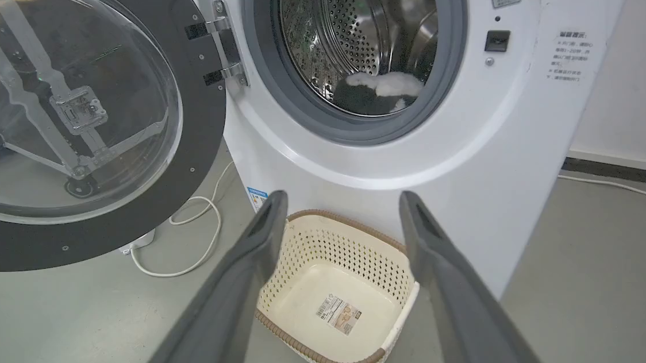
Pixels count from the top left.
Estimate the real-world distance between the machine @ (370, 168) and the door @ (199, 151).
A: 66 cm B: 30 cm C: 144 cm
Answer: B
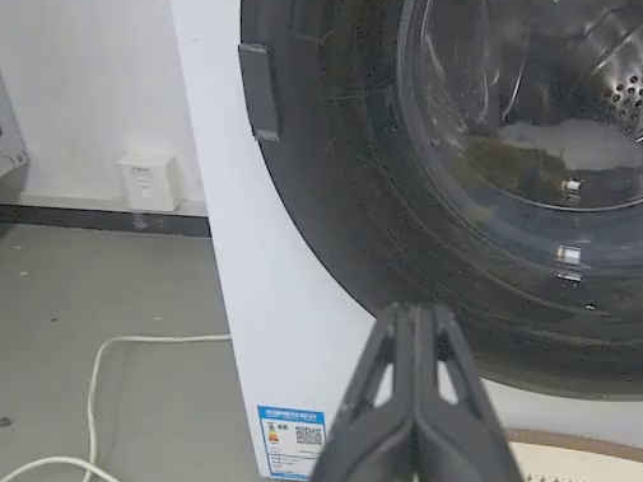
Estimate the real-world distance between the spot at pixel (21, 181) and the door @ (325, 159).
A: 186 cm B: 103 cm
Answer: B
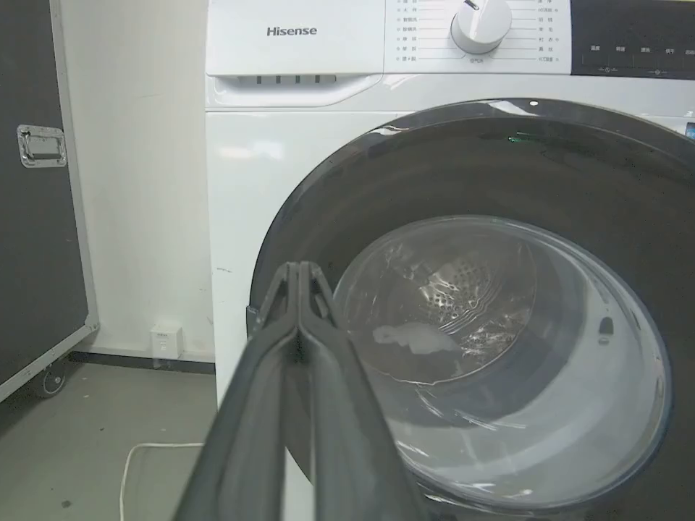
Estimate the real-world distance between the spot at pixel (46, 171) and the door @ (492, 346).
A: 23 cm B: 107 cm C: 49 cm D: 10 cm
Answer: B
